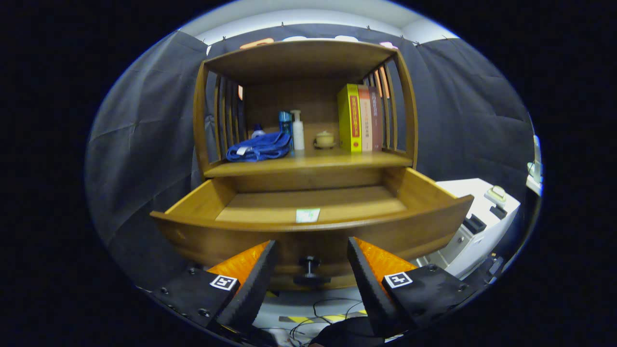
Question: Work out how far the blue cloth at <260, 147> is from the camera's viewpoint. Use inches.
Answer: 17.2 in

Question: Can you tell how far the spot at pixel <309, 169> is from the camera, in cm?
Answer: 34.5 cm

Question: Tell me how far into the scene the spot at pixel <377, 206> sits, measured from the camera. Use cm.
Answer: 38.9 cm

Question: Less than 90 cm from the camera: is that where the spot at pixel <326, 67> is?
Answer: yes

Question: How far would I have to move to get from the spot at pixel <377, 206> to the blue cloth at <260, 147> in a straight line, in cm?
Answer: 37.8 cm

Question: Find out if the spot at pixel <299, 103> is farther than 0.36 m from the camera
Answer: yes

